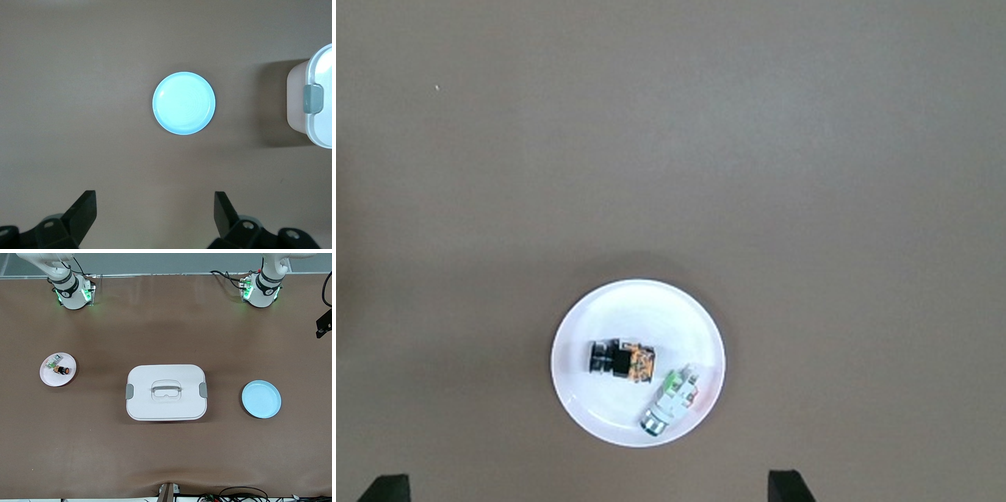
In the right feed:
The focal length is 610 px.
### Give the depth of the spot at pixel (751, 417) relative to the camera. Use a full sentence.
The photo places the spot at pixel (751, 417) at a depth of 0.667 meters.

### Give the depth of the spot at pixel (641, 484) relative to the camera. Use a full sentence.
The photo places the spot at pixel (641, 484) at a depth of 0.673 meters.

### Give the depth of the orange switch at (611, 359) relative to the camera. Use a full sentence.
The photo places the orange switch at (611, 359) at a depth of 0.623 meters.

### Give the depth of the spot at pixel (741, 433) relative to the camera. Use a full sentence.
The photo places the spot at pixel (741, 433) at a depth of 0.669 meters.

